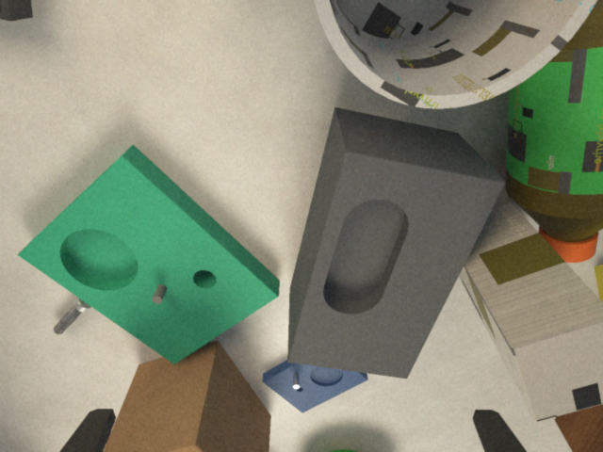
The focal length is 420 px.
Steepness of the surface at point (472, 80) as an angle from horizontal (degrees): 88 degrees
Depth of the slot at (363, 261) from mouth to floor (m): 0.010 meters
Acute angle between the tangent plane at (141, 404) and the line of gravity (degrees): 0 degrees
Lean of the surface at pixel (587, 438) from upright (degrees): 0 degrees
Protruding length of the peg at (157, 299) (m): 0.012 meters
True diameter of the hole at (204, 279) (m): 0.016 meters
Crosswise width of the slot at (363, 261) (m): 0.033 meters
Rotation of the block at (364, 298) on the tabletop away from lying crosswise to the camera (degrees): 78 degrees
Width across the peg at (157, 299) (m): 0.007 meters
